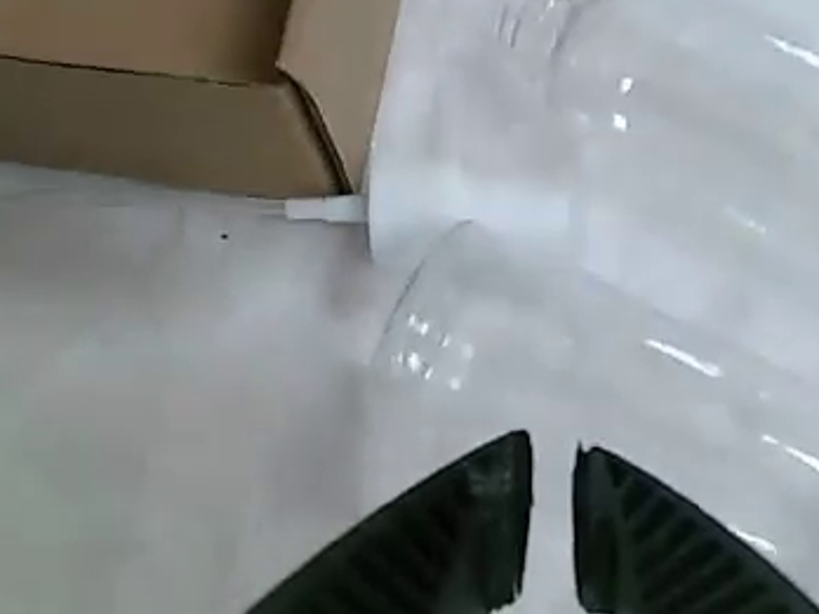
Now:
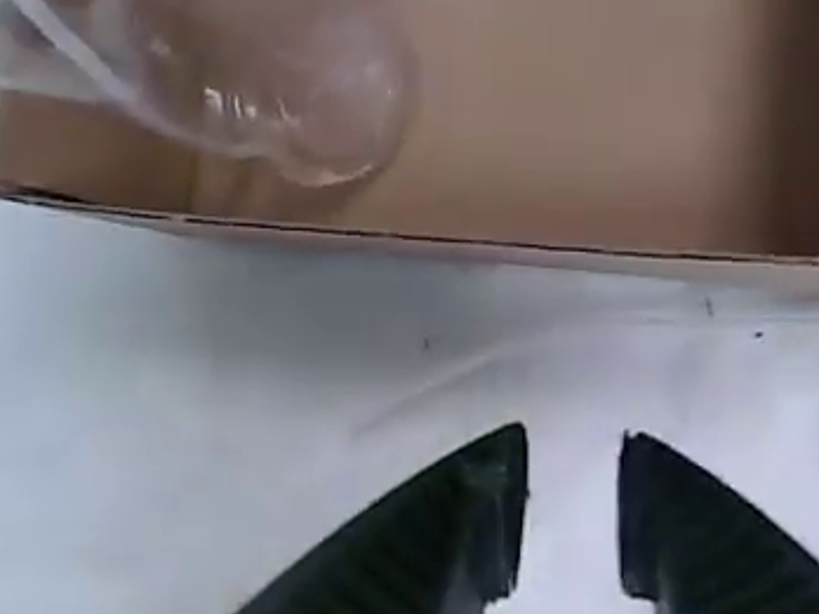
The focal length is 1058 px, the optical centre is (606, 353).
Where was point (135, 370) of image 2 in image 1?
out of view
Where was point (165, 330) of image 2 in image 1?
out of view
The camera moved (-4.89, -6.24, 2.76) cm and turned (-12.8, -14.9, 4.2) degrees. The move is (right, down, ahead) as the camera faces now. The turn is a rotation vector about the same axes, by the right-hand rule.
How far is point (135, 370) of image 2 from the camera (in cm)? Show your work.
Same point in image 1: out of view, so can't triangulate
Depth by eye ≈ 22.7 cm
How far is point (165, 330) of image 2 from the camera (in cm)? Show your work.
Same point in image 1: out of view, so can't triangulate
Depth by eye ≈ 22.6 cm
